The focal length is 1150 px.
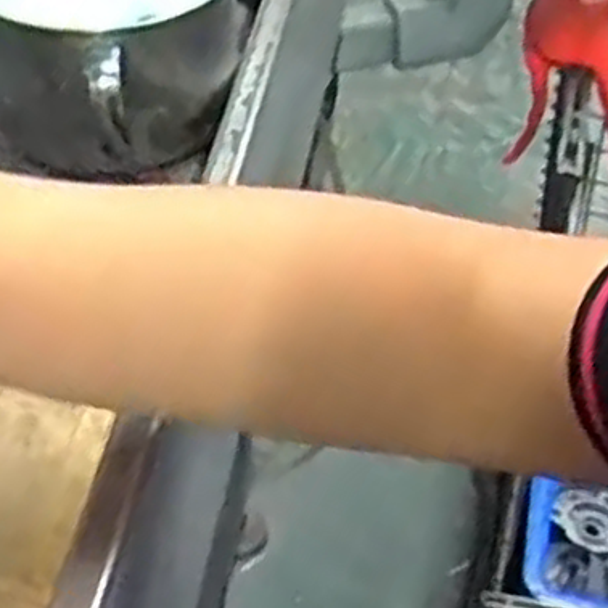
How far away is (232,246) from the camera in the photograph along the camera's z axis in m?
0.36

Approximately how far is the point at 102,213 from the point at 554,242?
14.8cm

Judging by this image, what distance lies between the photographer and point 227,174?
54.0 centimetres

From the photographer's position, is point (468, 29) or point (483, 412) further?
point (468, 29)

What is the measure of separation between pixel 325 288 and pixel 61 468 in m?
0.14

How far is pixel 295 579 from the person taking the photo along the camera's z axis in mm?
1237

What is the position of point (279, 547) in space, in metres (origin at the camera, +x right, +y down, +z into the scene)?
(-0.027, 0.262, 1.228)

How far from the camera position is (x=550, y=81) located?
2.203ft

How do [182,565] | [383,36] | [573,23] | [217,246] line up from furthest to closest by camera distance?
[383,36]
[573,23]
[182,565]
[217,246]

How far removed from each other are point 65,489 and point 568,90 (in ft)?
1.32

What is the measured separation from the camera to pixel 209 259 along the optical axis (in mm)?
354

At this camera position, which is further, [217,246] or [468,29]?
[468,29]

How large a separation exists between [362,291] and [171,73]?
0.25 m

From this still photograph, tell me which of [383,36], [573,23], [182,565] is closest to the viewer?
[182,565]

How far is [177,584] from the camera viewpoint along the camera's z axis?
47.0 cm

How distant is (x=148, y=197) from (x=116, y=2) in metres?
0.30

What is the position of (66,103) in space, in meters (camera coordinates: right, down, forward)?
(-0.113, -0.095, 0.554)

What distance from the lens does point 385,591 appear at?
4.056 ft

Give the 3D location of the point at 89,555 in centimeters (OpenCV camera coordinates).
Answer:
(-7.3, 8.5, 38.8)

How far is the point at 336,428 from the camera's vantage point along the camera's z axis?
0.39 meters

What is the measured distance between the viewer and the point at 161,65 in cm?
57.1

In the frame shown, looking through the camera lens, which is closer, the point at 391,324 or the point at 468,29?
the point at 391,324
